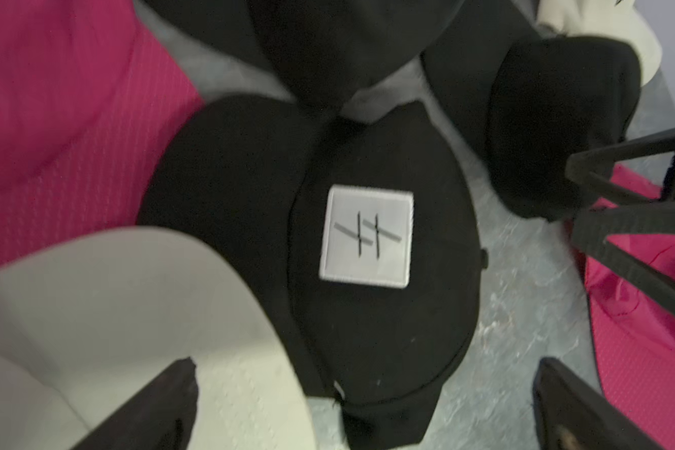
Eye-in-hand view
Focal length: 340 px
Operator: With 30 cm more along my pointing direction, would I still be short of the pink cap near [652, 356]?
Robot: no
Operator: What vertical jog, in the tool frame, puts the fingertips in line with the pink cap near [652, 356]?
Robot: down by 18.5 cm
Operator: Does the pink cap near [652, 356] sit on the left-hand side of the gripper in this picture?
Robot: no
